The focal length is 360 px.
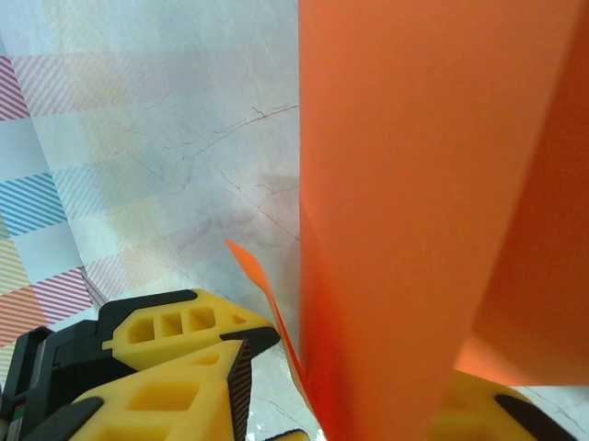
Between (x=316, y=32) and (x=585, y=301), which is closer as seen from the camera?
(x=585, y=301)

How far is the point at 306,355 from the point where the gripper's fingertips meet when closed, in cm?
6.1

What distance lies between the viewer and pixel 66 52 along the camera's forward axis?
0.285m

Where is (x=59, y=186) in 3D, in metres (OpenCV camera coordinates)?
(-0.336, -0.052, 0.521)

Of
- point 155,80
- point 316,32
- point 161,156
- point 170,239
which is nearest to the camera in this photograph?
point 316,32

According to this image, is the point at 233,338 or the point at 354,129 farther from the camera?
the point at 233,338

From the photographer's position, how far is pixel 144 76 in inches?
7.67

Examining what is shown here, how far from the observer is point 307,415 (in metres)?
0.183

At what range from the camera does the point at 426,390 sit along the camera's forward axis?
0.069 metres

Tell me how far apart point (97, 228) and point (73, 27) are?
230 millimetres

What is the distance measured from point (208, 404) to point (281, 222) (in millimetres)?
91

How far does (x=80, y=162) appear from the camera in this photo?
37.3 cm

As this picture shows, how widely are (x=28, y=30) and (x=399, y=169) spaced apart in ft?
1.408

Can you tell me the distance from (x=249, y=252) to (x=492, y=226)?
114mm

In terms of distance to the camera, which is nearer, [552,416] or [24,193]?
[552,416]

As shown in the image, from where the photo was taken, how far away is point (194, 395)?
0.070 m

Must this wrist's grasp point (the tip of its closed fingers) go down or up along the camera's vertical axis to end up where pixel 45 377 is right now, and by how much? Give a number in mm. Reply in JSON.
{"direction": "down", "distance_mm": 22}

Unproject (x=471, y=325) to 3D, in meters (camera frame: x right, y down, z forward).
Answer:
(0.046, 0.026, 0.091)

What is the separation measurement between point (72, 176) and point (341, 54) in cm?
43.8

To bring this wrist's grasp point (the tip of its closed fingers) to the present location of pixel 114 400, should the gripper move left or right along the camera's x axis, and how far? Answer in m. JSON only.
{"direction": "left", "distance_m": 0.032}

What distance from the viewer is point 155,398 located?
0.229ft

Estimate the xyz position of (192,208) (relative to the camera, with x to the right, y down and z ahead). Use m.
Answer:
(-0.055, -0.008, 0.204)

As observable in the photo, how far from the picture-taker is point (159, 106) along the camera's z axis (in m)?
0.192

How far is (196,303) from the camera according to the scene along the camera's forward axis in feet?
0.503

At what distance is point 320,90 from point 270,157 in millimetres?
40

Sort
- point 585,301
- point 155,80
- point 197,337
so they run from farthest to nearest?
point 155,80 > point 197,337 > point 585,301

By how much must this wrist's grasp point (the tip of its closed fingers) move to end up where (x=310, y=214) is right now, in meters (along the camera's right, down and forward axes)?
(0.006, -0.038, 0.032)
